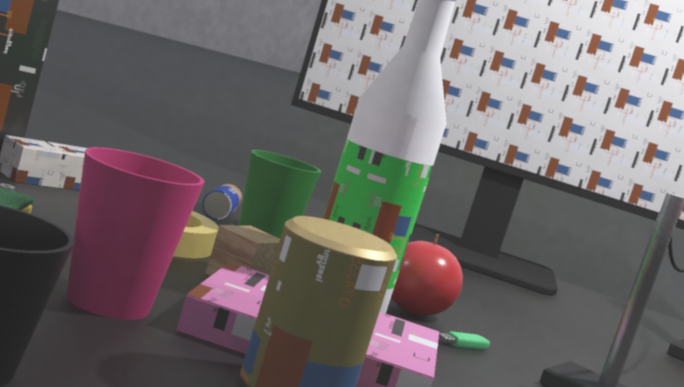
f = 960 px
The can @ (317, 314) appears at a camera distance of 57.5 centimeters.
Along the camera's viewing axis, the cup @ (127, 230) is 63.6 centimeters out.
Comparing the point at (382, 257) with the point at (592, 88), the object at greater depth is the point at (592, 88).
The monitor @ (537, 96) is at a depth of 126.3 centimeters.
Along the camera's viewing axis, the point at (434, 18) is 77.7 centimeters out.
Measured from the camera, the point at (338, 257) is 57.0 centimeters away.
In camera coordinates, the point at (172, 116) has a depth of 184.1 centimeters.
